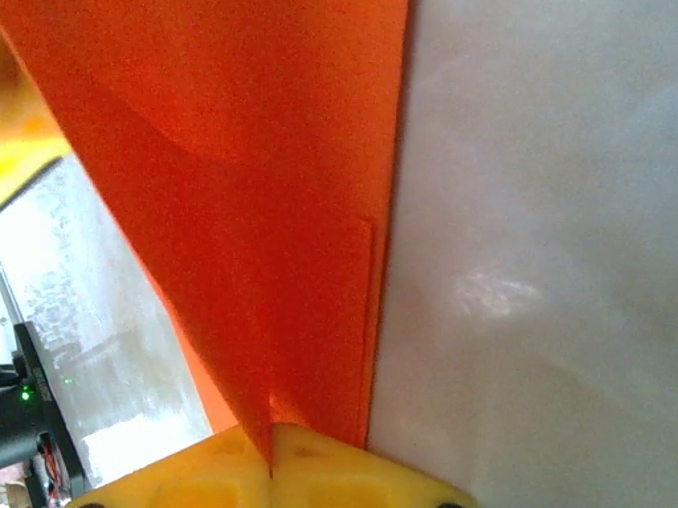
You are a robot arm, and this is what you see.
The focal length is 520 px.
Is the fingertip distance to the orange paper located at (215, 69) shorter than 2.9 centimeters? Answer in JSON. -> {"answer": false}
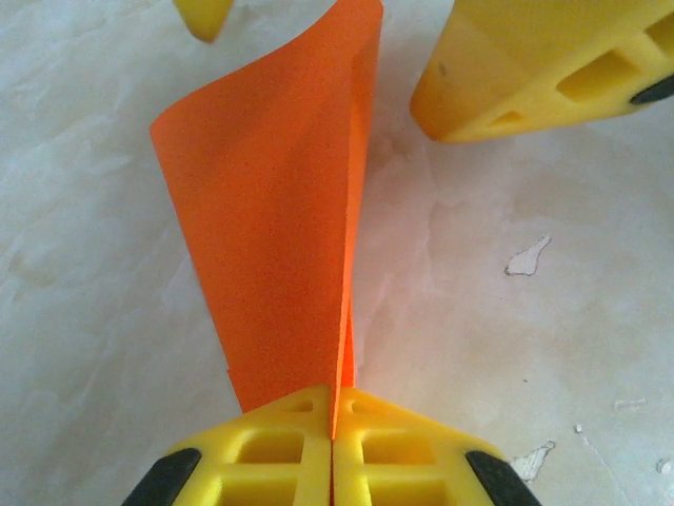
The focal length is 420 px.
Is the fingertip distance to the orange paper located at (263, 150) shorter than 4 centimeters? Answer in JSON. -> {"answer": false}
